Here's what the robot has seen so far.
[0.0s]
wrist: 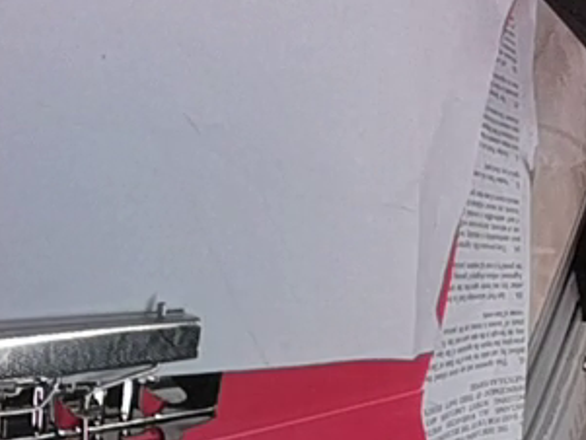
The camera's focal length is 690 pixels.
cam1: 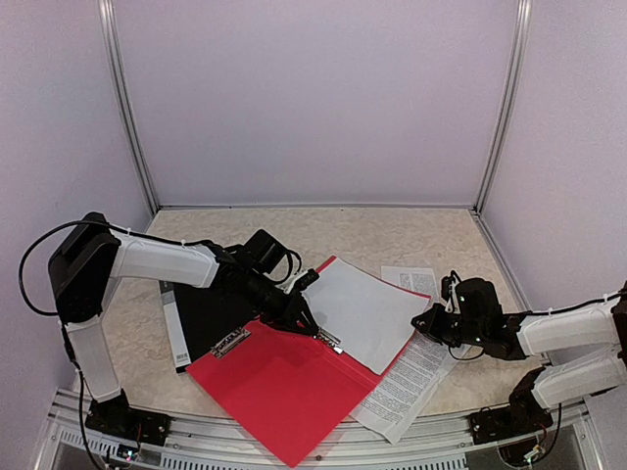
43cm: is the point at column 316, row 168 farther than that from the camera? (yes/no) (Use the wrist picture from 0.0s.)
no

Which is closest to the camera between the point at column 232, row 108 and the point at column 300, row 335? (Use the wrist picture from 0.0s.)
the point at column 232, row 108

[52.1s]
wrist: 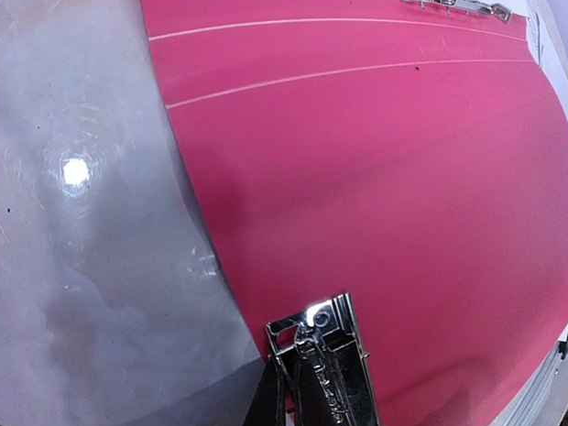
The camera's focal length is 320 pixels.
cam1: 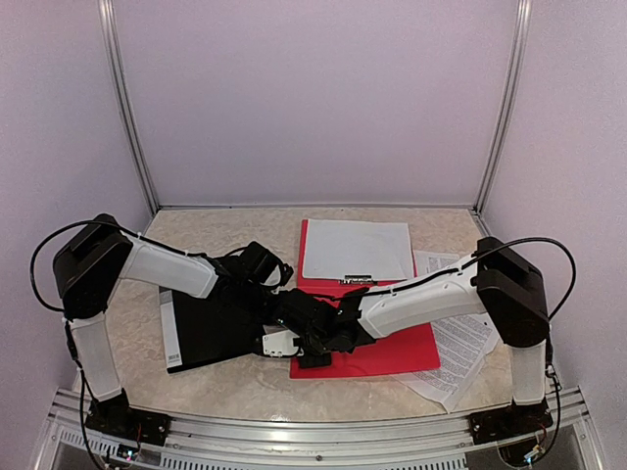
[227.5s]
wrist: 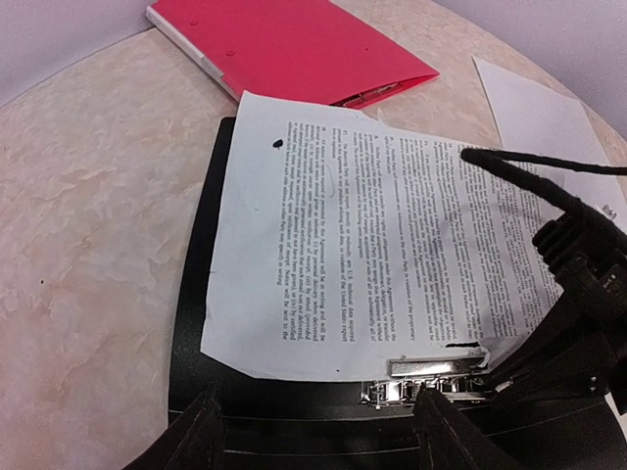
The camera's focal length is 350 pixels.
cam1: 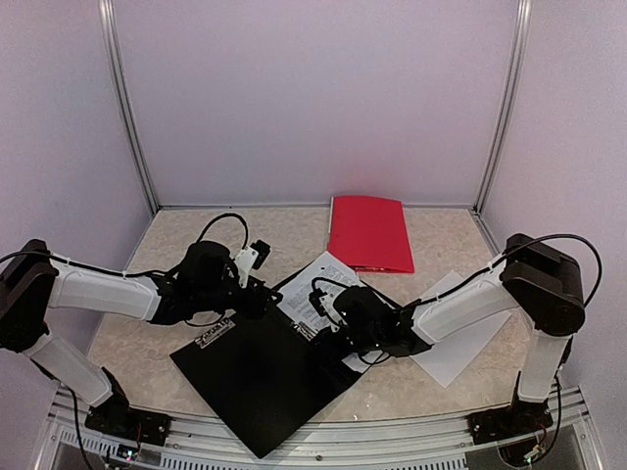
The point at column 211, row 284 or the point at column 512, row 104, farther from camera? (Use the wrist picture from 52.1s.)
the point at column 512, row 104

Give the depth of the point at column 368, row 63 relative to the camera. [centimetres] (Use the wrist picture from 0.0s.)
18.8cm

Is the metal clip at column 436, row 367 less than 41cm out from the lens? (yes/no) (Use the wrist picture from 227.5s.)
yes

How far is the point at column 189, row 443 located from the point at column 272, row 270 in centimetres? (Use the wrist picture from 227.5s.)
13.8cm

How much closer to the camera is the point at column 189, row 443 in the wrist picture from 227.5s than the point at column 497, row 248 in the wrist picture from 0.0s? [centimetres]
23.6cm

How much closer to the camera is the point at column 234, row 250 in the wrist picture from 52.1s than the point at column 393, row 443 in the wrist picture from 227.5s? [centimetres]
7.4cm

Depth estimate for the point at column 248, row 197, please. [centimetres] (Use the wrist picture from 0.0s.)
15.8cm

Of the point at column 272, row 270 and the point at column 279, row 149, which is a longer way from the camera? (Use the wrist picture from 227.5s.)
the point at column 279, row 149

